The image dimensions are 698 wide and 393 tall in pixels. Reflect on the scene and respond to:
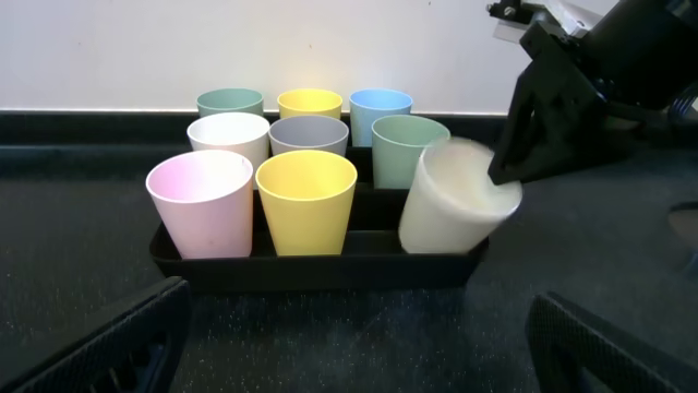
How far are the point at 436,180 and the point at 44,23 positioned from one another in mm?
536

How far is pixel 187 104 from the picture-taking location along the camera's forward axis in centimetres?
51.8

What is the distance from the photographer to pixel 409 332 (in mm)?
267

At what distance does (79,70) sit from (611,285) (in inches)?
26.80

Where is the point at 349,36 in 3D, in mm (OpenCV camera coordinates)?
(9, -219, 480)

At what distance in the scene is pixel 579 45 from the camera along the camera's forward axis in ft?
0.614

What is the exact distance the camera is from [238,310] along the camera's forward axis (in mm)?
276

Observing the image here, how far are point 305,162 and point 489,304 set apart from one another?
19.6 centimetres

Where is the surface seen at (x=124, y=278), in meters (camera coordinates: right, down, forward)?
(-0.185, 0.069, 0.297)

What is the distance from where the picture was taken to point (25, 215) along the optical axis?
36.3cm

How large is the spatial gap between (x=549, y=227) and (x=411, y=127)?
18.8cm

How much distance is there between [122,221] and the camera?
1.192 feet

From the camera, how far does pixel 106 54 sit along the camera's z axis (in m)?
0.475

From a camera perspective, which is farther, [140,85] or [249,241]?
[140,85]

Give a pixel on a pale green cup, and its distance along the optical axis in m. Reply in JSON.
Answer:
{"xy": [404, 147], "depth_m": 0.335}

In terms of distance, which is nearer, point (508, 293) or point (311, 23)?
point (508, 293)

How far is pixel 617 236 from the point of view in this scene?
1.246 ft

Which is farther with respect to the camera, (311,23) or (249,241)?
(311,23)

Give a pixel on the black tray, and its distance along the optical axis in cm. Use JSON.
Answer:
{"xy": [316, 271], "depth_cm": 27.9}

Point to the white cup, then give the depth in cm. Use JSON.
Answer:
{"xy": [453, 202], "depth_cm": 24.6}
